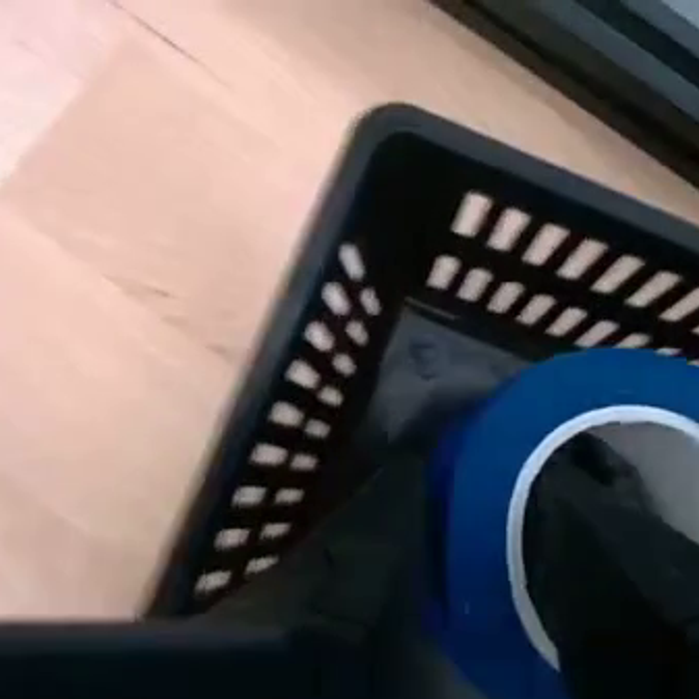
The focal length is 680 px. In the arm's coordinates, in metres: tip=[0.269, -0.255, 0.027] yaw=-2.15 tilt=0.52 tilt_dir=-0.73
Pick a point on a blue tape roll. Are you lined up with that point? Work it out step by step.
Blue tape roll: at (629, 395)
Going straight down, the gripper lands at: (482, 485)
Error right in the image ≈ 0.023 m
Error up in the image ≈ 0.015 m
Image right, in the arm's axes = (cos(yaw), sin(yaw)) = (cos(-2.15), sin(-2.15)) = (-0.547, -0.837)
Image up, in the arm's axes = (-sin(yaw), cos(yaw)) = (0.837, -0.547)
Move = error right · image right + error up · image up = 0.023 · (-0.547, -0.837) + 0.015 · (0.837, -0.547) = (0.000, -0.027) m
Target = tip + move = (0.269, -0.255) + (0.000, -0.027) = (0.269, -0.282) m
Distance to move = √(0.000² + (-0.027)²) = 0.027 m
Lined up (within 0.02 m)? 0.027 ≥ 0.02, so no
